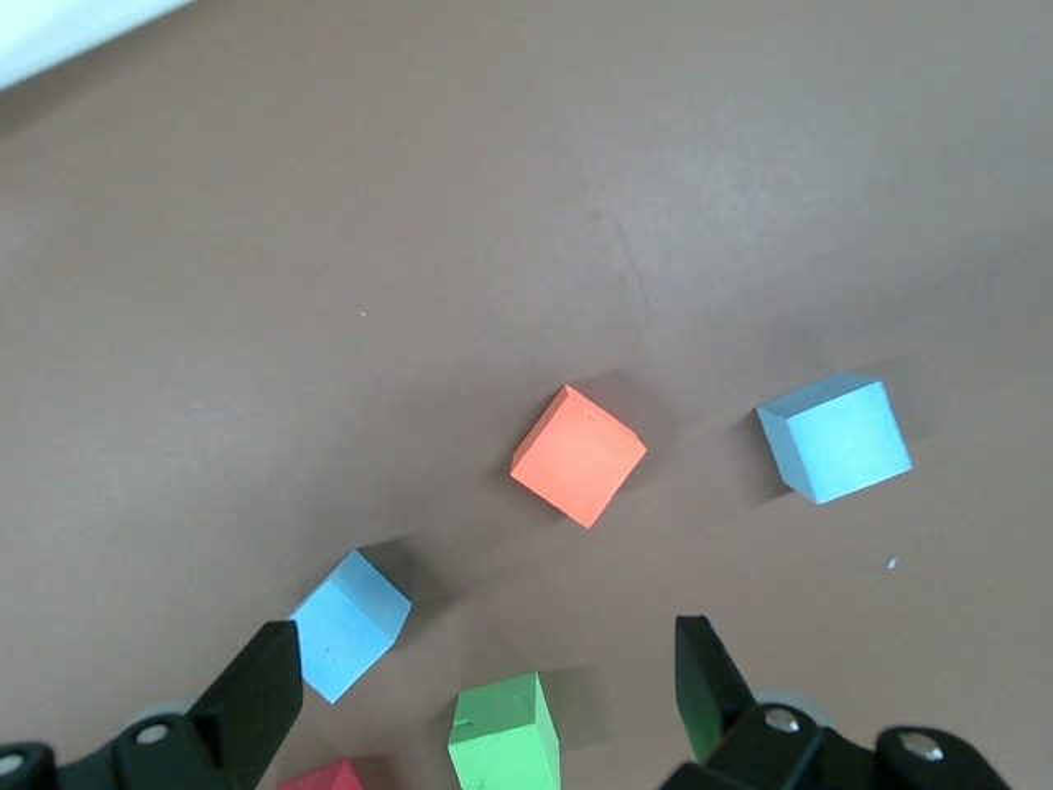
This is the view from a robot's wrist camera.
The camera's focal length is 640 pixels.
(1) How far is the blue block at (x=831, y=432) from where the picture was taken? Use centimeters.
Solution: Roughly 38.2 cm from the viewpoint.
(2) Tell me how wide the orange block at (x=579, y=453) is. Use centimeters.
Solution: Just about 6.2 cm.
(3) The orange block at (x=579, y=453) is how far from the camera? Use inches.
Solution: Roughly 15.2 in from the viewpoint.
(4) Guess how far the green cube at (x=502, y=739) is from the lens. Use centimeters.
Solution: Maybe 40.6 cm.
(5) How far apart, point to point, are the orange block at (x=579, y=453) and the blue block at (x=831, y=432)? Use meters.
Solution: It comes to 0.152 m.
